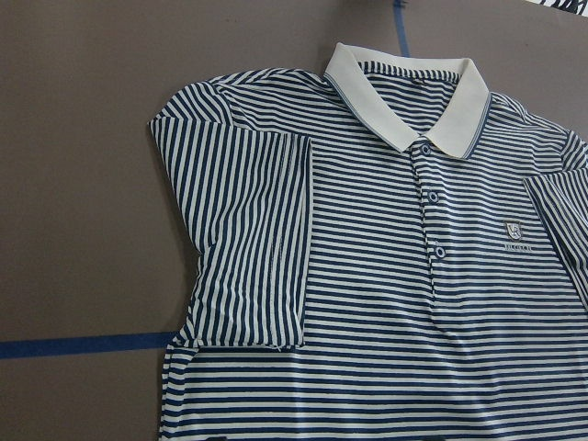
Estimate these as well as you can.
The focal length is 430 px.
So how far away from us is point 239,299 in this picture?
The estimated depth of point 239,299 from the camera is 29.4 cm.
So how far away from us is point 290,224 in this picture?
The estimated depth of point 290,224 from the camera is 33.7 cm.
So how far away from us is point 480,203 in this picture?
The estimated depth of point 480,203 from the camera is 40.5 cm.
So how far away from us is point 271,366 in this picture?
The estimated depth of point 271,366 from the camera is 29.3 cm.
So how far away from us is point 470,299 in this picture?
The estimated depth of point 470,299 from the camera is 36.3 cm.
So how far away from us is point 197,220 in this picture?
The estimated depth of point 197,220 from the camera is 30.7 cm.
